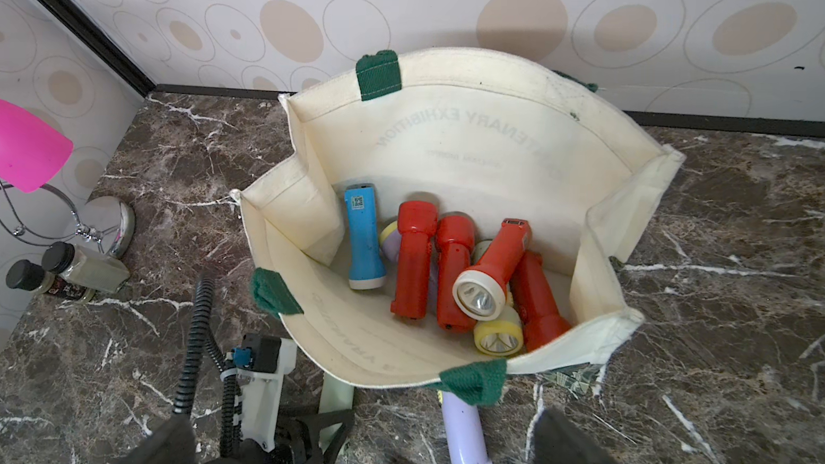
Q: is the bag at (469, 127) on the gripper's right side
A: yes
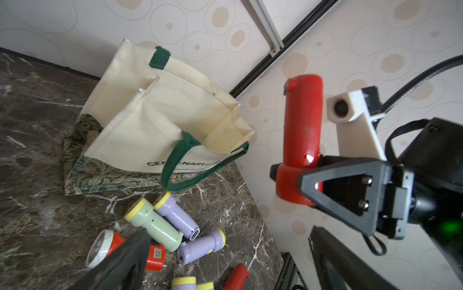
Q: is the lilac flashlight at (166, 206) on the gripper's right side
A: no
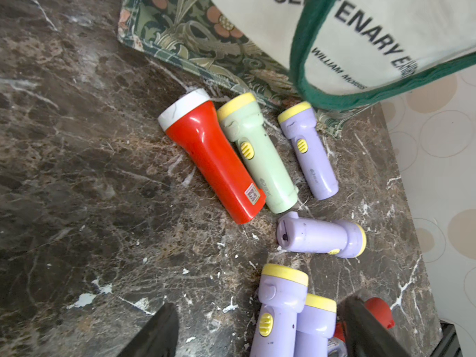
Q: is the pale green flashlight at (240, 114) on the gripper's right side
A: no
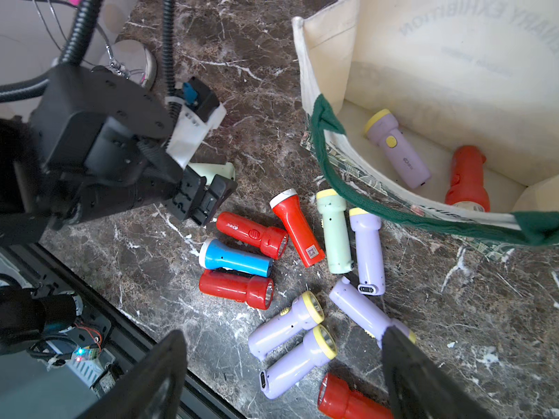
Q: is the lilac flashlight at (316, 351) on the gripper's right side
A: yes
